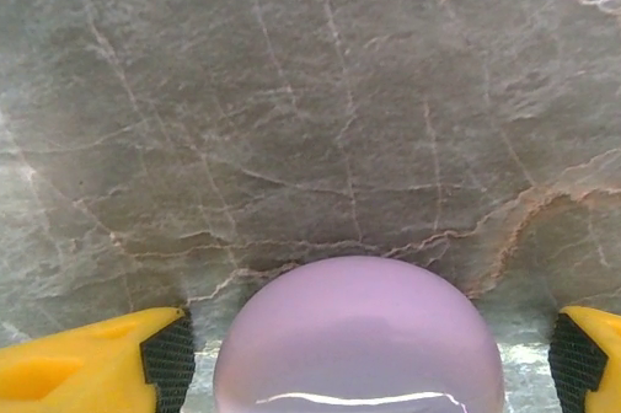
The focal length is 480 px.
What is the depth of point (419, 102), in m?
0.075
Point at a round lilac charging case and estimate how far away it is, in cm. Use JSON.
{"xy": [355, 350], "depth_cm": 7.3}
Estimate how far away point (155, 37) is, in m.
0.071
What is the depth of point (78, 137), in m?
0.077
